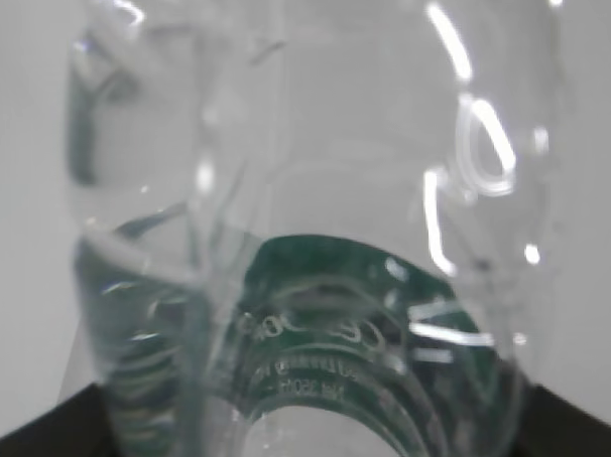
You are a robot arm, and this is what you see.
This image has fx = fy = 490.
**From the camera, how far is point column 537, row 455?**
Close to 62 mm.

**By how much does the camera's distance to point column 41, row 17 exceed its distance to point column 576, row 437?**
257 mm.

**Need the closer of point column 593, row 186 and point column 119, row 430 to the camera.**
Point column 119, row 430 is closer.

